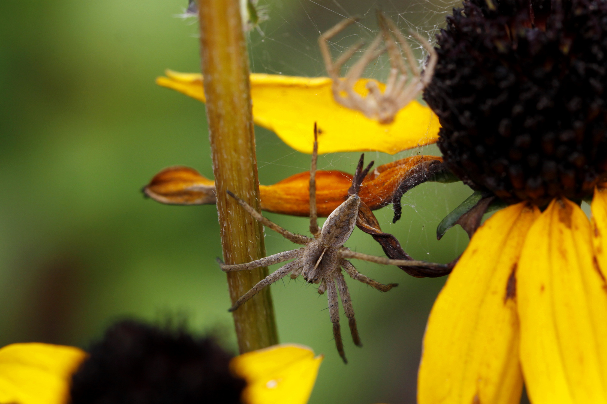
Q: Any idea how wide the drooping yellow petal @ 321,106 is?
A: 9 millimetres
Q: Tell me the actual length of the drooping yellow petal @ 321,106.
A: 35 millimetres
Q: Judging by the image, how wide do you think the spider @ 321,254 is?
A: 29 millimetres
Q: What's the real length of the orange petal @ 289,187, longest dimension?
A: 34 millimetres
